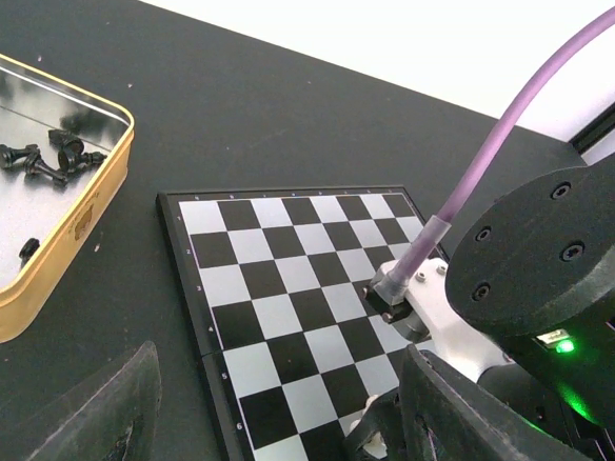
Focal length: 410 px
**Question:** how far do the fingers have to go forward to get to the board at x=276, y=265
Use mm. Leave out the unit.
**Answer:** 217

**Question:** To get my fingers lined up with the board, which way and how far do I move sideways? Use mm. Leave out the unit. Use signs: + is right.
**Answer:** -6

